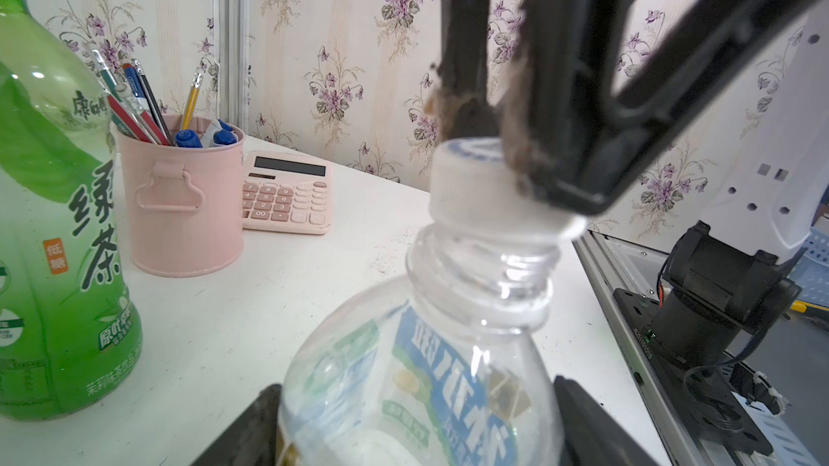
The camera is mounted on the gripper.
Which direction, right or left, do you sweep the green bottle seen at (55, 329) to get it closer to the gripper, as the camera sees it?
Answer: right
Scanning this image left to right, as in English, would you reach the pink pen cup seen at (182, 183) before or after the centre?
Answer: before
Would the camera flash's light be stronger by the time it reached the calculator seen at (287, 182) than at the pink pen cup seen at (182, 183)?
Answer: no
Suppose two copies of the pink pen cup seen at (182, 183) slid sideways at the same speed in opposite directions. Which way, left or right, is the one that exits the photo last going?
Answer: right
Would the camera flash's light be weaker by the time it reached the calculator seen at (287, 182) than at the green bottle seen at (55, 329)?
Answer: yes
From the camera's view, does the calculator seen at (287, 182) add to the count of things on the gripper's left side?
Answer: yes
